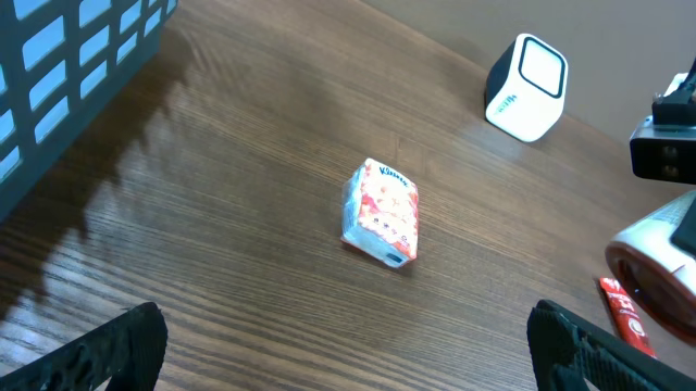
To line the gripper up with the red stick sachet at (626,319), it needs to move 27 centimetres to the right.
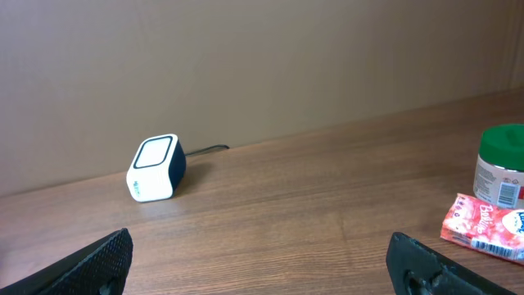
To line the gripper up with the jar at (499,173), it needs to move 25 centimetres to the right.
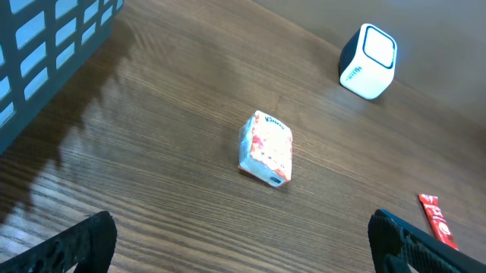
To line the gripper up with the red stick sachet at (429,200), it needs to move 28 centimetres to the right.
